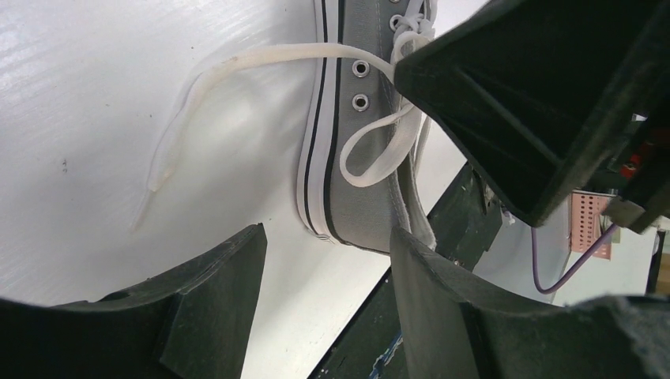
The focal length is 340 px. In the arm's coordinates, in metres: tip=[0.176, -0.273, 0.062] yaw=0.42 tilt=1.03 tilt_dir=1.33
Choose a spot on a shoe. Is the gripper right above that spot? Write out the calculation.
Shoe: pixel (356, 197)
Where the gripper would land: (257, 211)
Error right in the image ~ 0.035 m
Error up in the image ~ 0.010 m
Image right, in the arm's axes = (cos(yaw), sin(yaw)) = (cos(0.42), sin(0.42)) = (0.913, 0.408)
Image up, in the arm's axes = (-sin(yaw), cos(yaw)) = (-0.408, 0.913)
Move = error right * image right + error up * image up = 0.035 * (0.913, 0.408) + 0.010 * (-0.408, 0.913) = (0.028, 0.023) m
Target = tip + move = (0.176, -0.273) + (0.028, 0.023) = (0.204, -0.250) m
Distance to move = sqrt(0.028**2 + 0.023**2) = 0.036 m
Lined up (within 0.02 m)? 0.036 >= 0.02, so no
